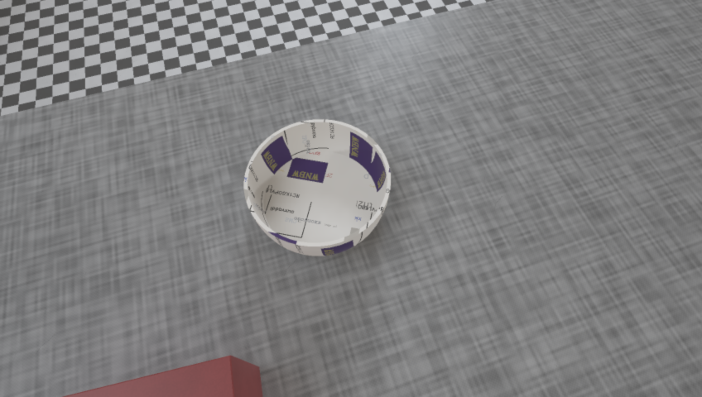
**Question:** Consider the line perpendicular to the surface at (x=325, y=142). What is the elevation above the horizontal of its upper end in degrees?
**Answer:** 13

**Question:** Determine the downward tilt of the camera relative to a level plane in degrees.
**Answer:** 63

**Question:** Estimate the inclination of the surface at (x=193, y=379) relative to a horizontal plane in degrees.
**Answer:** 0

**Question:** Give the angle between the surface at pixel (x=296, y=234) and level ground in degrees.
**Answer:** 0

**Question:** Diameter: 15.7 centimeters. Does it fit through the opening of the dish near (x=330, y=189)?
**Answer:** No.

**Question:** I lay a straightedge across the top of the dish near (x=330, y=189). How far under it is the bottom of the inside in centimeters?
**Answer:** 3.1

